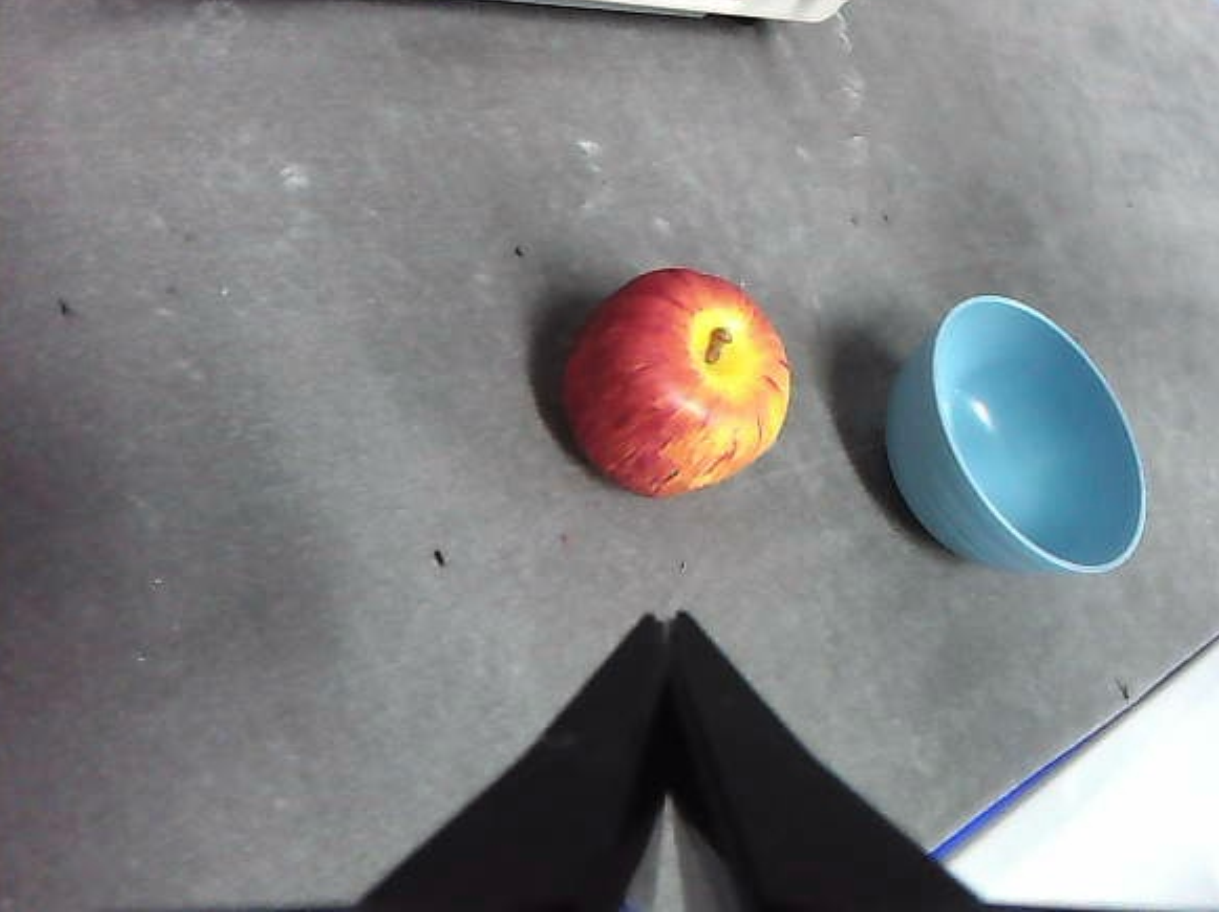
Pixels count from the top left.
[request] I want to know how far the apple is from the camera.
[reply] roughly 29.6 cm
[request] In the real world, how wide is the bowl?
[reply] roughly 11.6 cm
[request] What distance is there between the apple located at [678, 378] and the bowl located at [1010, 439]?
[reply] roughly 22.6 cm
[request] How much jaw opening does the apple require?
[reply] roughly 7.6 cm
[request] Estimate the camera's range to the bowl.
[reply] roughly 45.4 cm
